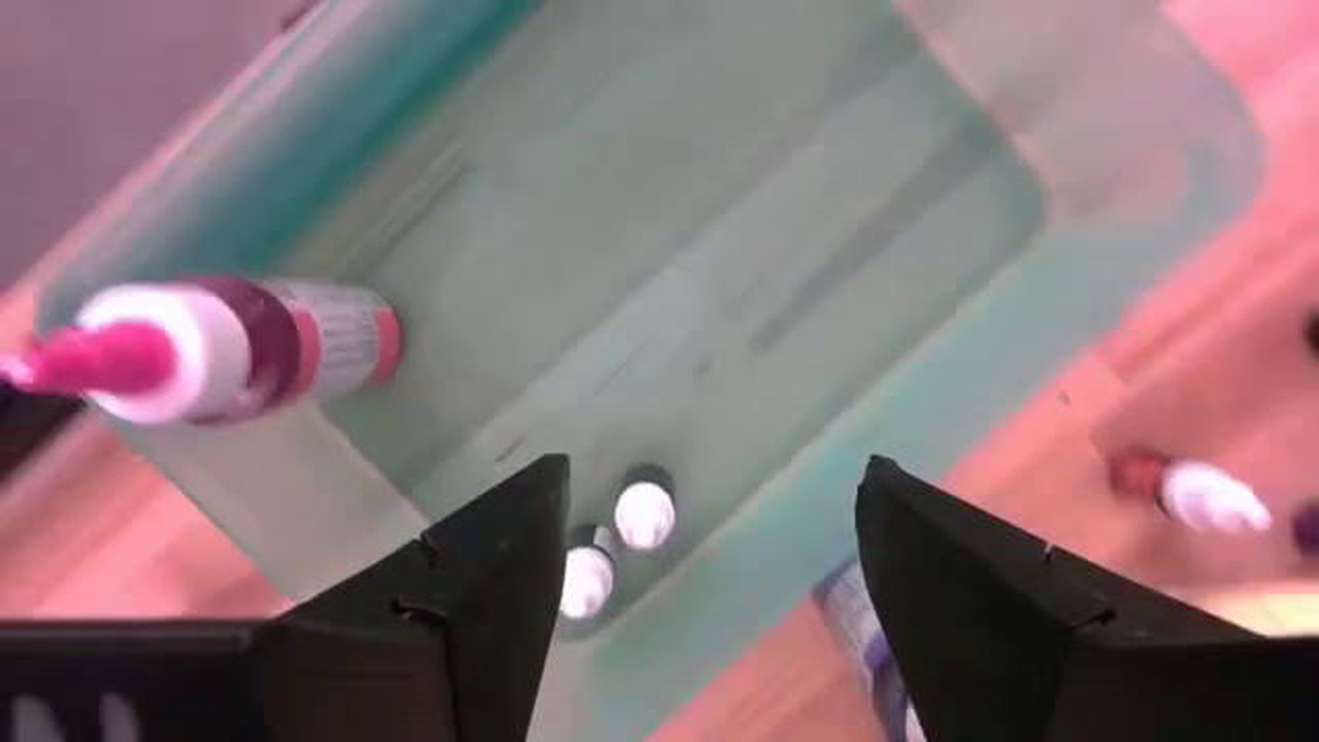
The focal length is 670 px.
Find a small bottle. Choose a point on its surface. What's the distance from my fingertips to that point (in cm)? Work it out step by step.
Where the fingertips would meet: pixel (726, 492), depth ~ 11.0 cm
Small bottle: pixel (198, 351), depth ~ 13.0 cm
Forward = object depth - fingertip depth = 13.0 - 11.0 = 2.0 cm
Right of the fingertips ~ -10.2 cm
Down from the fingertips ~ -2.4 cm
Distance = sqrt(forward**2 + right**2 + down**2) = sqrt(2.0**2 + (-10.2)**2 + (-2.4)**2) = 10.7 cm
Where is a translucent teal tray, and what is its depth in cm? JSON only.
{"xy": [738, 268], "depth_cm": 22.4}
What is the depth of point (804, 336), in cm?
22.7
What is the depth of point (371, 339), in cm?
19.9
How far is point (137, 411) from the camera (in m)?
0.129
